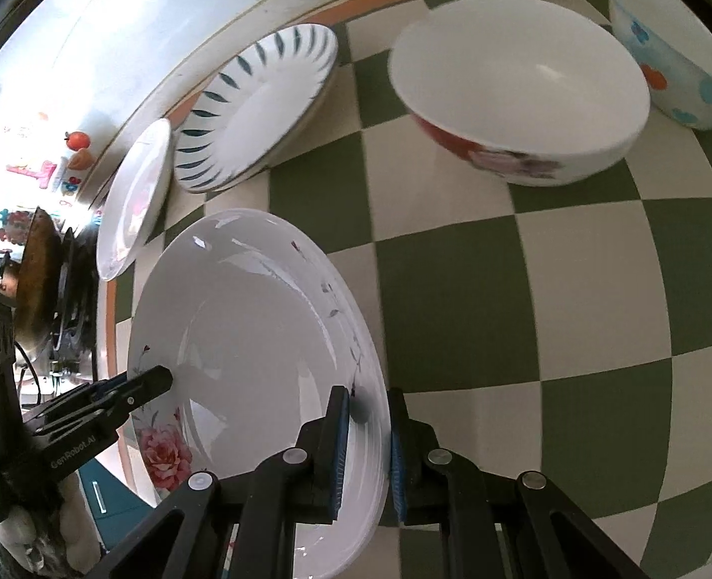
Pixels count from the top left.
Depth-wise, the rose bowl seen at (523, 86) or point (601, 382): which comes first? Reply in plain English.
Point (601, 382) is nearer the lens.
Next, the distance between the rose bowl seen at (523, 86) and point (278, 122). Answer in m. Reply in plain English.
0.170 m
Who's farther from the camera here, point (278, 122) or point (379, 66)? Reply in plain English.
Farther: point (278, 122)
the depth at point (150, 426)? Answer in m. Reply in plain English.
0.170 m or so.
How much distance lies between point (459, 337) and point (276, 363), point to point? Answer in m. Reply in plain English.
Straight line: 0.092 m.
Is point (392, 517) at less than 0.2 m from the camera? Write 1 for yes and 0 for no.
1
Need depth of point (276, 363) from the camera. Answer in m. Reply in plain English.
0.154 m from the camera.
